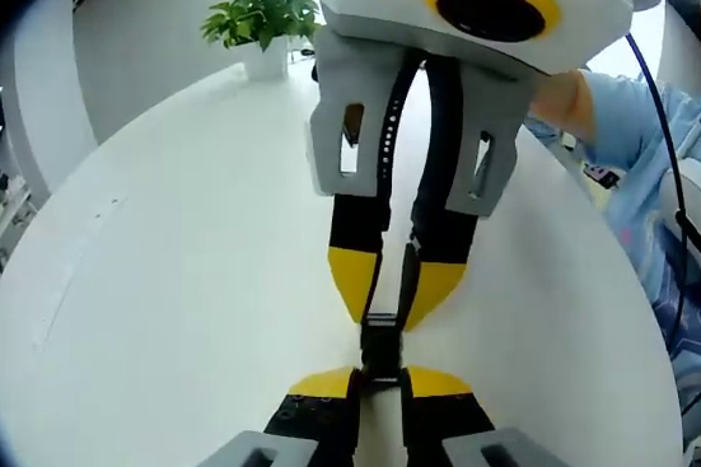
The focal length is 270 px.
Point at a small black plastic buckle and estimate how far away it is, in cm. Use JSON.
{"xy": [381, 330], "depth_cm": 13.5}
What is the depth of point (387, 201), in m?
0.108
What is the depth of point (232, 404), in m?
0.105
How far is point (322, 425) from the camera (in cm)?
6.4
